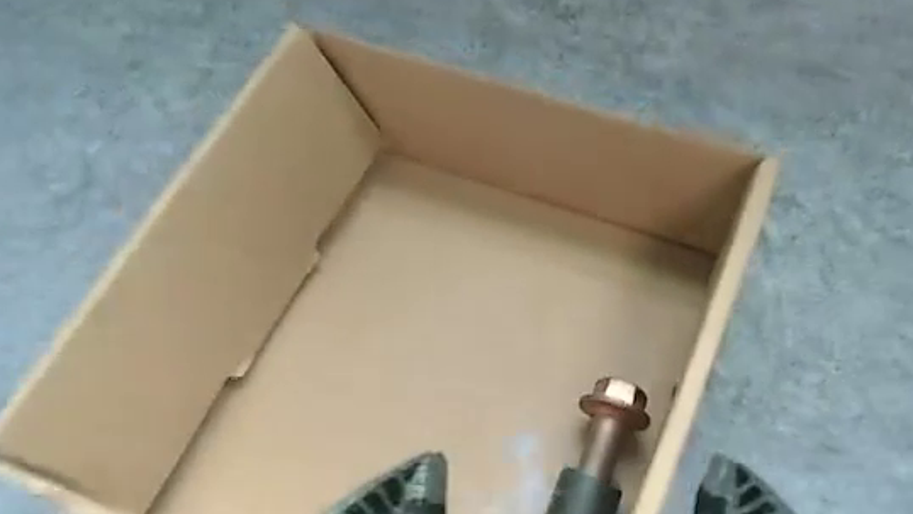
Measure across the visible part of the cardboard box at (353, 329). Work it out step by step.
True size: about 15.2 cm
Endpoints: (127, 244), (682, 452)
Size in pixels = sqrt((682 - 127)^2 + (452 - 244)^2) = 593 px
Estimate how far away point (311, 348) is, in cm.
24.4
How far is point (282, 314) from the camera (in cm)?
25.0
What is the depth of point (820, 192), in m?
0.258
